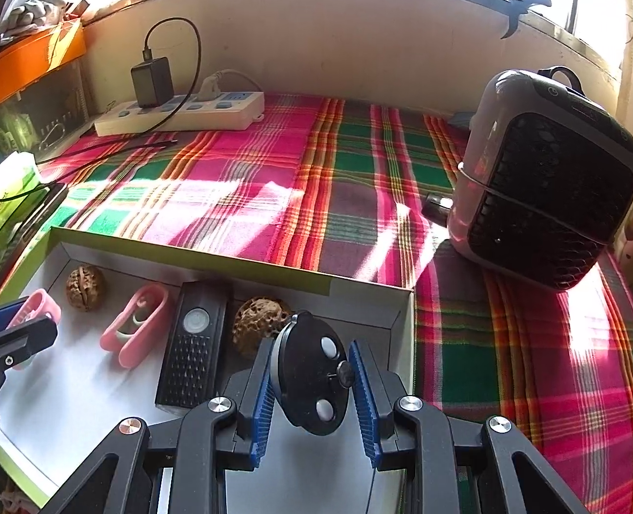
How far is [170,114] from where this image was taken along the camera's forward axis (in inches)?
11.98

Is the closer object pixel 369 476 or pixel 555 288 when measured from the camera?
pixel 369 476

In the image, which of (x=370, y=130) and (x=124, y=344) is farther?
(x=370, y=130)

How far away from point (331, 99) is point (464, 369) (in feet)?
1.255

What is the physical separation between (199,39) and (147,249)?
388 mm

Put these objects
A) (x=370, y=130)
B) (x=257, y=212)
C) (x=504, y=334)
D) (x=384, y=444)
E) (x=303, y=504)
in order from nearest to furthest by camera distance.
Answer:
(x=384, y=444), (x=303, y=504), (x=504, y=334), (x=257, y=212), (x=370, y=130)

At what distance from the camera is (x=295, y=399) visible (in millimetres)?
92

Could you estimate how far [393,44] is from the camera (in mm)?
324

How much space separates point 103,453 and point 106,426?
0.086 m

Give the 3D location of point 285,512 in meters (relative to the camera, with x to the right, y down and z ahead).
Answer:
(-0.013, 0.106, 0.091)

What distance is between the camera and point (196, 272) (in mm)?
147

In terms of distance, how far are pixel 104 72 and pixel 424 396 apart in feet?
2.106

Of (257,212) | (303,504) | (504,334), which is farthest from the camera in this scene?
(257,212)

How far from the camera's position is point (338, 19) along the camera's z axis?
0.311 m

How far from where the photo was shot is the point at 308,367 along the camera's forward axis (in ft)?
0.334

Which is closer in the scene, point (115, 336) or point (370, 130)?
point (115, 336)

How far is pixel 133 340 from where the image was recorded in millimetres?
123

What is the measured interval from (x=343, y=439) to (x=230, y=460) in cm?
6.9

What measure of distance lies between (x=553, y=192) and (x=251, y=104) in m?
0.314

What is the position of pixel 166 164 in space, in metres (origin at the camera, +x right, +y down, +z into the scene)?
(-0.148, -0.093, 0.261)

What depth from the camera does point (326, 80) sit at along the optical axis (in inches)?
15.01

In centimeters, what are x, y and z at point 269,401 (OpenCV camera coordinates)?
(-1.5, 4.7, 9.0)

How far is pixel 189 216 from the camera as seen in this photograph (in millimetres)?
210
